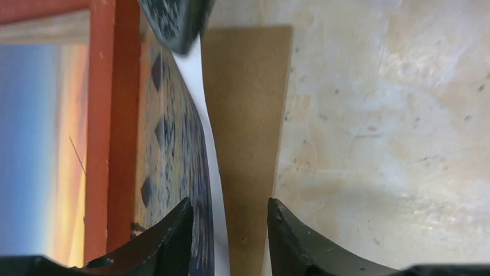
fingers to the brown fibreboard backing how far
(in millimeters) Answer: Estimated at 83 mm.
